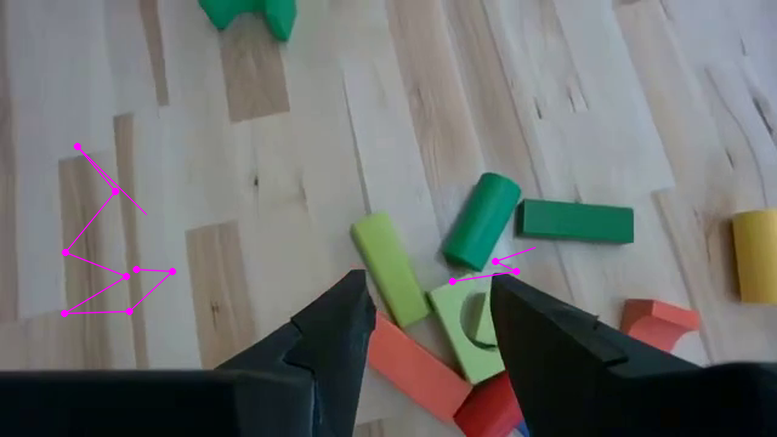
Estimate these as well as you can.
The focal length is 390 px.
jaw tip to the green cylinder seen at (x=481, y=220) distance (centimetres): 15
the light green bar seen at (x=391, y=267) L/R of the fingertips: left
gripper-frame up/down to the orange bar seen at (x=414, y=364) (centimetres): 12 down
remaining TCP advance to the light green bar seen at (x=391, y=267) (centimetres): 13
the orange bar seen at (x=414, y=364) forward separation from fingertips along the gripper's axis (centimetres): 10
